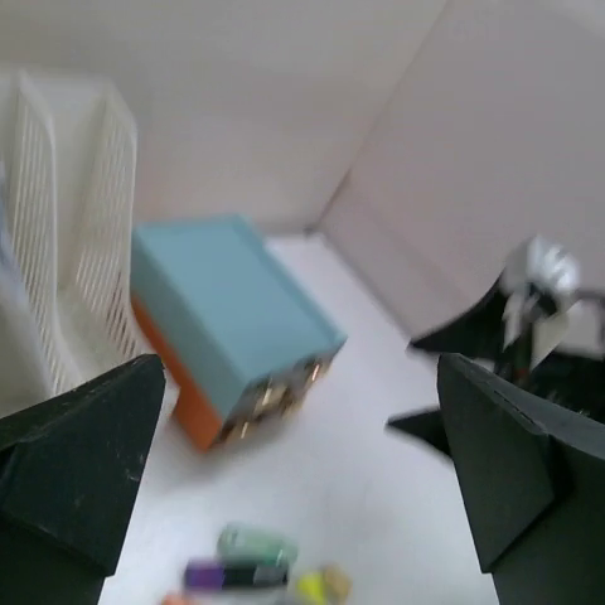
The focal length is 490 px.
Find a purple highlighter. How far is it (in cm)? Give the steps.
Position in the image: (209, 576)
Opposite edges: (184, 576), (288, 576)
Apparent size = 288 - 184 = 104 px
True size ≈ 10.6 cm
Distance from the camera = focal length × true size / apparent size = 490 × 10.6 / 104 = 49.9 cm
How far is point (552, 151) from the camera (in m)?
0.709
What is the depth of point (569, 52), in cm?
67.3
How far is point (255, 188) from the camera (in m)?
0.830
